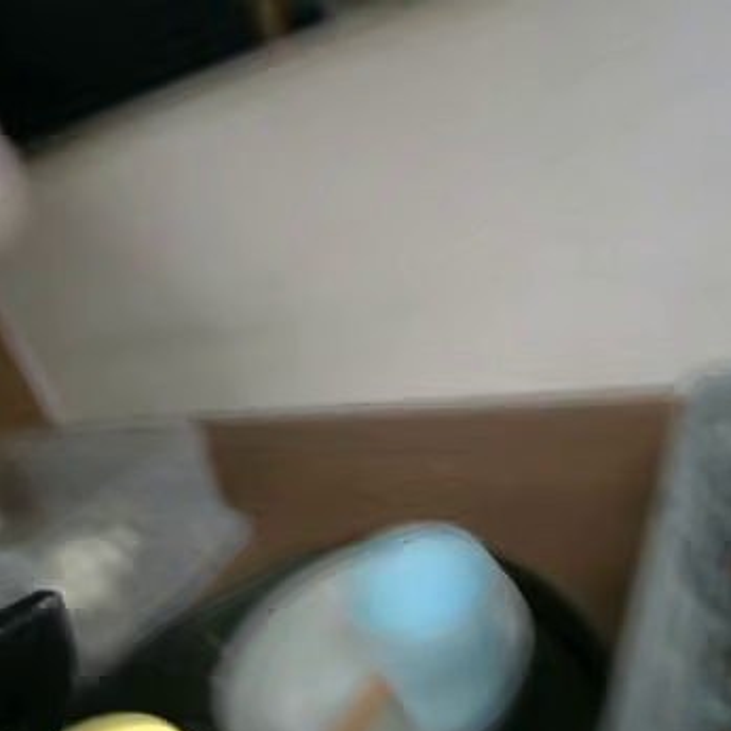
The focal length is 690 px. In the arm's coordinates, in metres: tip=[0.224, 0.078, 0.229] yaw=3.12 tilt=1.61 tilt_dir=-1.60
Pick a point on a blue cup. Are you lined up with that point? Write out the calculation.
Blue cup: pixel (415, 603)
Spot straight below the gripper: below the picture
Gap right in the picture ~ -0.039 m
Gap up in the picture ~ 0.201 m
Picture right, in the arm's axes = (cos(yaw), sin(yaw)) = (cos(3.12), sin(3.12)) = (-1.000, 0.022)
Picture up, in the arm's axes = (-sin(yaw), cos(yaw)) = (-0.022, -1.000)
Move = gap right * picture right + gap up * picture up = -0.039 * (-1.000, 0.022) + 0.201 * (-0.022, -1.000) = (0.035, -0.202) m
New position = tip + move = (0.224, 0.078) + (0.035, -0.202) = (0.259, -0.124) m
Distance to move = sqrt(0.035**2 + (-0.202)**2) = 0.205 m
Lined up (within 0.02 m)? 0.205 >= 0.02, so no
